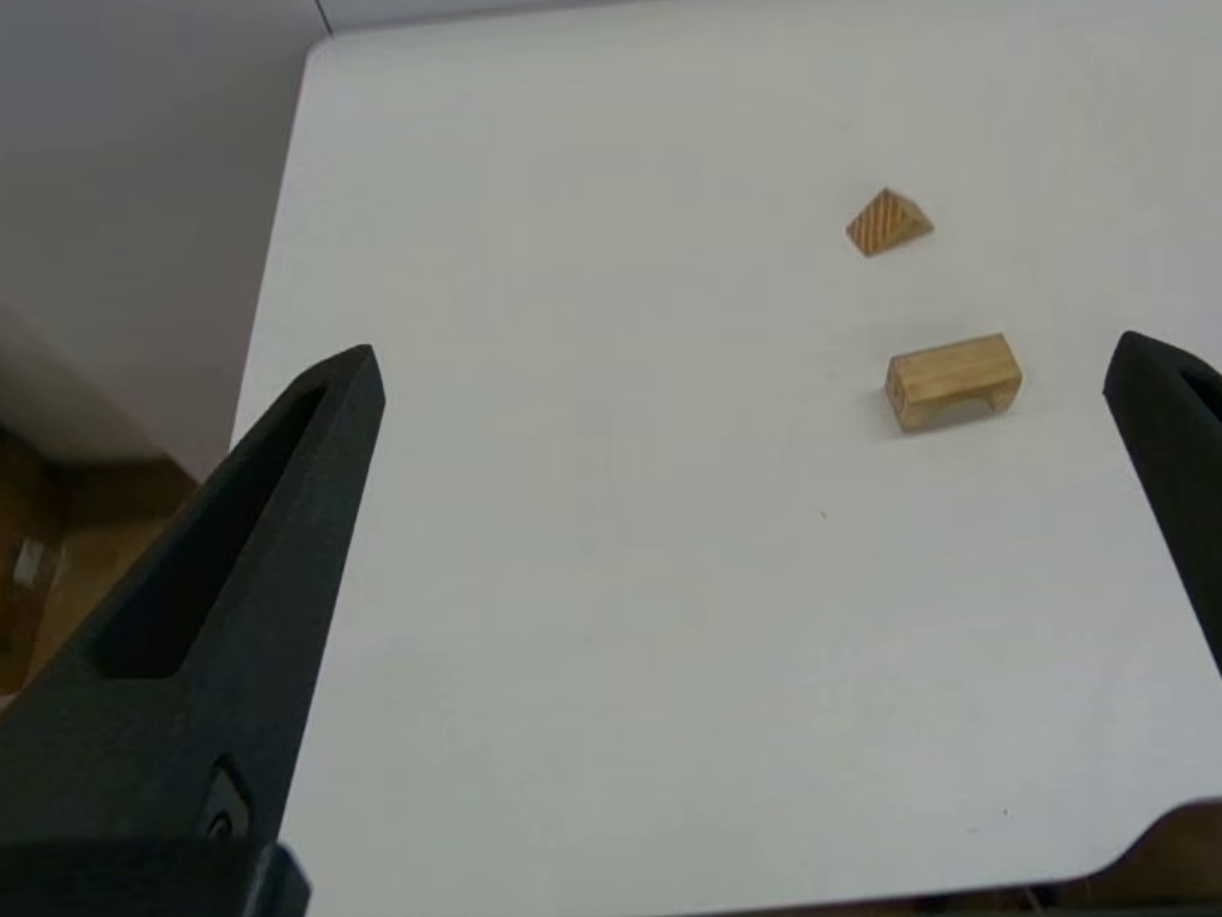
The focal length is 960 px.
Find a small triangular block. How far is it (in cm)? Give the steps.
Position in the image: (887, 224)
Opposite edges: (858, 250), (914, 203)
Span in pixels = sqrt((914 - 858)^2 + (250 - 203)^2) = 73 px
True span: about 4.3 cm
Depth = focal length * true span / span in pixels = 960 * 4.3 / 73 = 56.5 cm
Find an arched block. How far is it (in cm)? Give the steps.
Position in the image: (953, 380)
Opposite edges: (890, 396), (1018, 368)
Span in pixels = sqrt((1018 - 890)^2 + (396 - 368)^2) = 131 px
True span: about 6.5 cm
Depth = focal length * true span / span in pixels = 960 * 6.5 / 131 = 47.6 cm
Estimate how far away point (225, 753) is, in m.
0.076
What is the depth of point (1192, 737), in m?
0.416
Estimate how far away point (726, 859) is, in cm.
40.2
